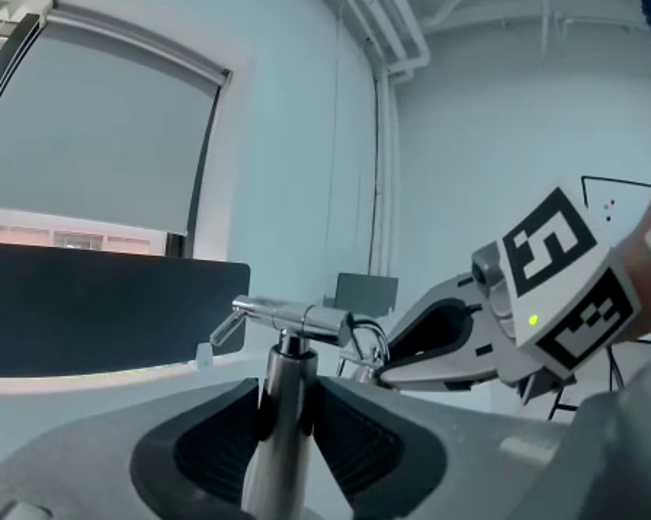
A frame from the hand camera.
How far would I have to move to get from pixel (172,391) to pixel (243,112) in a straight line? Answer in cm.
79.2 cm.
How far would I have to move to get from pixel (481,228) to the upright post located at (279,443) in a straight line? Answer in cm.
174.0 cm.
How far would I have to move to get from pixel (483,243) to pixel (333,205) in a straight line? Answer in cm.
110.6 cm.
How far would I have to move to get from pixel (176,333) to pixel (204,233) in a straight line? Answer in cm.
37.0 cm.
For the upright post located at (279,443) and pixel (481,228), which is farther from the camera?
Pixel (481,228).
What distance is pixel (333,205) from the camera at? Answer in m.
1.050 m.
